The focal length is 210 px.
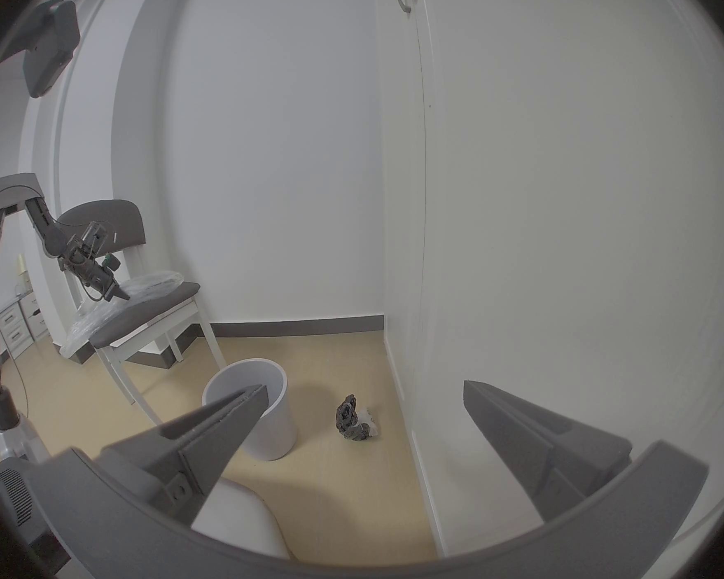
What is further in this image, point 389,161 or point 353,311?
point 353,311

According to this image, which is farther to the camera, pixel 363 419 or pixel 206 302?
pixel 206 302

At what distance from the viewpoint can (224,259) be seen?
898 millimetres

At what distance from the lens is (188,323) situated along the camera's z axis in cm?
99.3

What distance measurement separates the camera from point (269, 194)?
0.807 meters

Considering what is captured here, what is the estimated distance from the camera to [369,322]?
3.559 ft

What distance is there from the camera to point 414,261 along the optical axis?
0.397 meters

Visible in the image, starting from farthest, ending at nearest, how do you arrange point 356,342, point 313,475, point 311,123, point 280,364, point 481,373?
point 356,342
point 280,364
point 311,123
point 313,475
point 481,373

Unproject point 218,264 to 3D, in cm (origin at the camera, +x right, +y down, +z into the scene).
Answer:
(-69.5, -11.8, 90.4)

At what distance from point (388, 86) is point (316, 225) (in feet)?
1.938

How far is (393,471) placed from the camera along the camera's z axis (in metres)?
0.475

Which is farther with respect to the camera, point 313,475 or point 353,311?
point 353,311

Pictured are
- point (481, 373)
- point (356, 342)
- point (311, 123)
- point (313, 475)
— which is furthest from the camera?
point (356, 342)

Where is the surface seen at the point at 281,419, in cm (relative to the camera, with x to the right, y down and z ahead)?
(-20.3, 33.3, 47.3)

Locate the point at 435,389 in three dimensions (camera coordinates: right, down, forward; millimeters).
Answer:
(119, 161, 314)

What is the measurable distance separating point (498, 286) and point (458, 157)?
14.3 cm

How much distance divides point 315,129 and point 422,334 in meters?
0.857

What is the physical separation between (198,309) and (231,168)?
0.606 m

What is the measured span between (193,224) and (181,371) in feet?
2.322

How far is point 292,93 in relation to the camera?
63.9 centimetres

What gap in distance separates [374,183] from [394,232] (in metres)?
0.406

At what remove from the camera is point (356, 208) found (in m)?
0.862

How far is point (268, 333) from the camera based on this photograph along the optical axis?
1071 millimetres
